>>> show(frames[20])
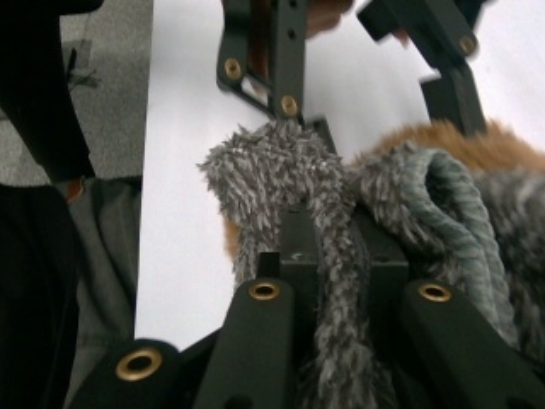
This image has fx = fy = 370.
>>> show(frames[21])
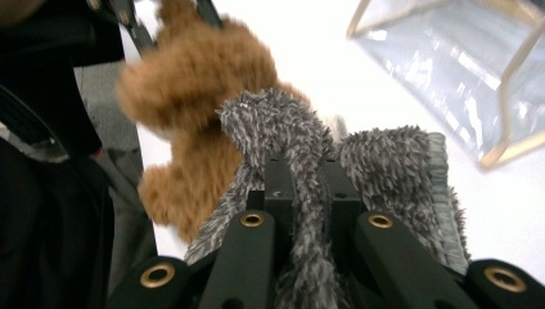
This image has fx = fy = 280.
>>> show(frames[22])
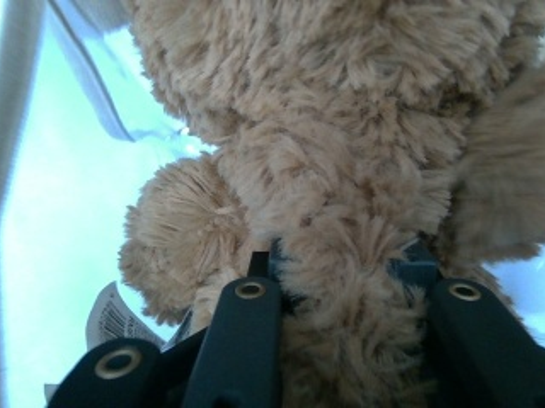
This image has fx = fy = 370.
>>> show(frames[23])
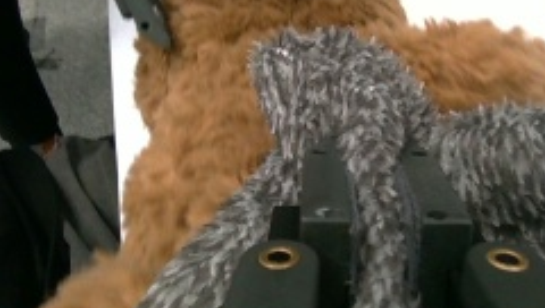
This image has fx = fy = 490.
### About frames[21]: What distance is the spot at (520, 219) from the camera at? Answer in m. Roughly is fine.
roughly 0.22 m

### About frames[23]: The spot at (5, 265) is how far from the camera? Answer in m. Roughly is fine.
roughly 0.34 m

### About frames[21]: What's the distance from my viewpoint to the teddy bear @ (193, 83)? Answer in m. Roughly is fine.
roughly 0.18 m

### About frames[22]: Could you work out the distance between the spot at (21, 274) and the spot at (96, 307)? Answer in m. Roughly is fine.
roughly 0.06 m

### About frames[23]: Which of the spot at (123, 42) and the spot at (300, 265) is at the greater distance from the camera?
the spot at (123, 42)

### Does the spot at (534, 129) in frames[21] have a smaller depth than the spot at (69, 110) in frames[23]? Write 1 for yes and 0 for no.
1

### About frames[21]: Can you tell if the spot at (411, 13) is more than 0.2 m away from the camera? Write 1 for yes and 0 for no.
1

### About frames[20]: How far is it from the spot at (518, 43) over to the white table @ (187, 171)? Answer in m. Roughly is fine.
roughly 0.27 m

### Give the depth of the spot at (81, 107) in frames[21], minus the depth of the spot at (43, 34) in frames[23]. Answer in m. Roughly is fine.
-1.00 m

